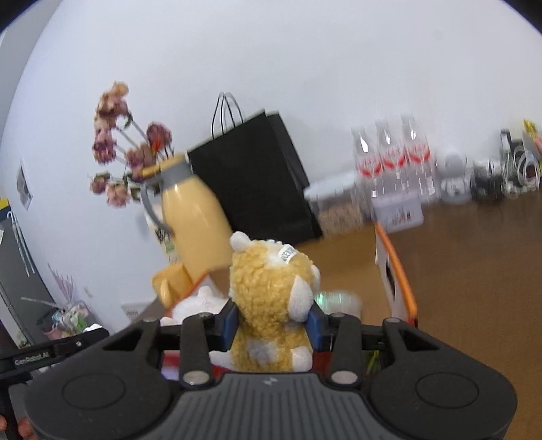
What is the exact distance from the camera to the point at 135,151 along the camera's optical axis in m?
0.515

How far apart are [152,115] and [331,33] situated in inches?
23.56

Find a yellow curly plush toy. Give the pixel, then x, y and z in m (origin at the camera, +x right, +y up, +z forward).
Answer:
[271,297], at (0.000, -0.025, 0.117)

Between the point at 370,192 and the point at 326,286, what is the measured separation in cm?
26.7

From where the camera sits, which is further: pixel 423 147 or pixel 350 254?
pixel 423 147

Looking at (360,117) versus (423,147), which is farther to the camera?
(360,117)

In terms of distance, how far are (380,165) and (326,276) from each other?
0.295 m

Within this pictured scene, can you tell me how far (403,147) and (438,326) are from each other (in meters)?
0.422

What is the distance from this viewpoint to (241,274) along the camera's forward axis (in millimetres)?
126

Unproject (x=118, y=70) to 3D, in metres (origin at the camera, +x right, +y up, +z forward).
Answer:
(-0.572, 0.650, 0.640)

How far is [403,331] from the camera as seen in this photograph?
0.260 feet

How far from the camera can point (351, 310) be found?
0.826 feet

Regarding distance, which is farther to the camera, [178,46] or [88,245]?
[88,245]

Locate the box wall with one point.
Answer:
(393, 270)

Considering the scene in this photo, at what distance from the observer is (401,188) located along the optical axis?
0.508 meters

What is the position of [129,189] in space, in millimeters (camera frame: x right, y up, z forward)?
(-401, 155, 620)

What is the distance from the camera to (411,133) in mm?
474

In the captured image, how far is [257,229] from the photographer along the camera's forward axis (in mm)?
619

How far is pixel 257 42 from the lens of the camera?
0.502 metres
